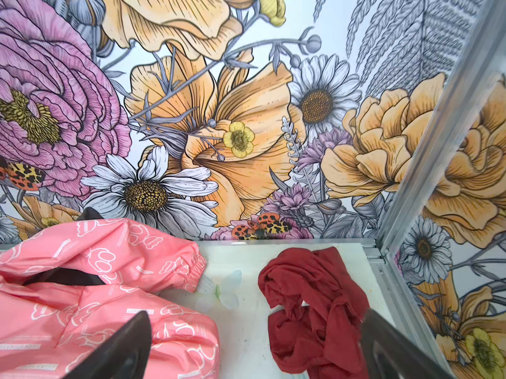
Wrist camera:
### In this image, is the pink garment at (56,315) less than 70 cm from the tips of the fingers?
yes

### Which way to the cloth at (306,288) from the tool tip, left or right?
right

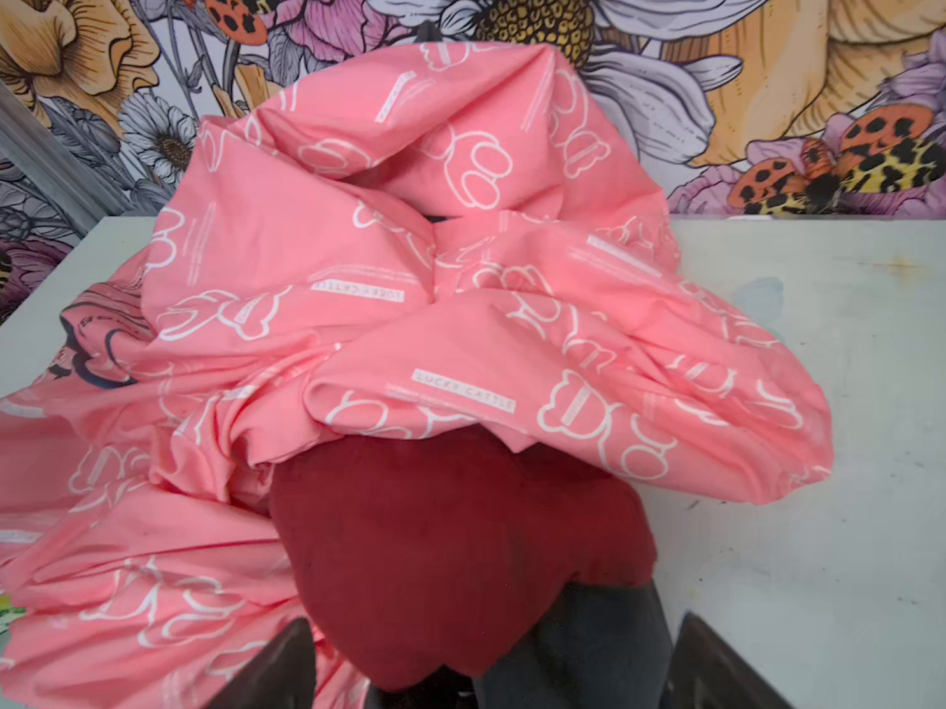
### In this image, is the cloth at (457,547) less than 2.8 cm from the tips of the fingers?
no

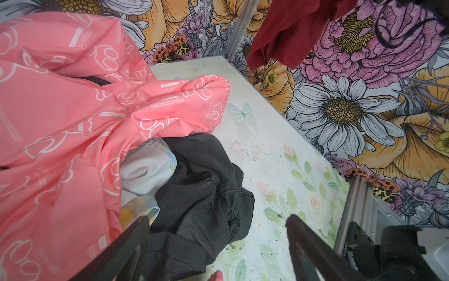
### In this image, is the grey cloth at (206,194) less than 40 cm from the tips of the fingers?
yes

